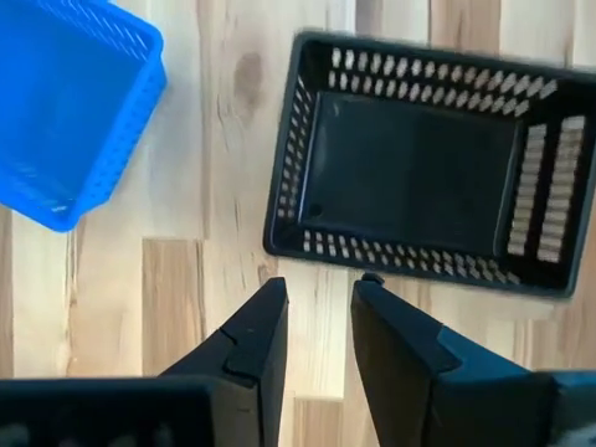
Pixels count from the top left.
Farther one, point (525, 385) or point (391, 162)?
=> point (391, 162)
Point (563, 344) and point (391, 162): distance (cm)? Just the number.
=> 16.0
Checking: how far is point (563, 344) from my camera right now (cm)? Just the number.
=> 26.0
